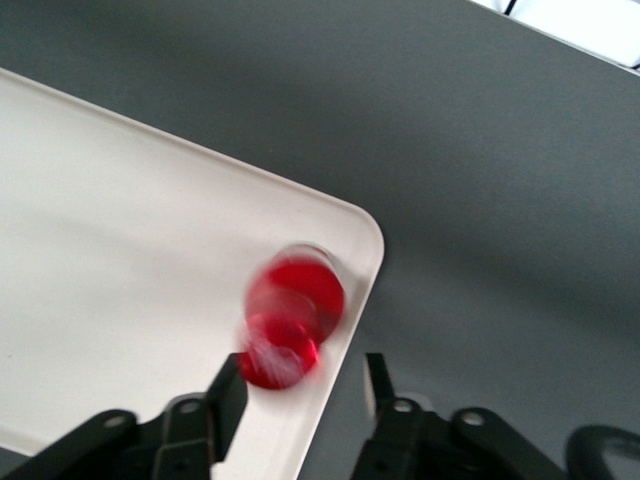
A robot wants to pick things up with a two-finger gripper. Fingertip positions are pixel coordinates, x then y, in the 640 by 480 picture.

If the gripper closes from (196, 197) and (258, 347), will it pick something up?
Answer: No

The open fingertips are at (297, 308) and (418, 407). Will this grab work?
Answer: No

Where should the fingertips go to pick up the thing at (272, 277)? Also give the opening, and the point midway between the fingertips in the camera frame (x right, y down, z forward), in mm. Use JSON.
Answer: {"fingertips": [[220, 308], [347, 314]], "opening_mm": 52, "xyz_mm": [-16, 29, 160]}

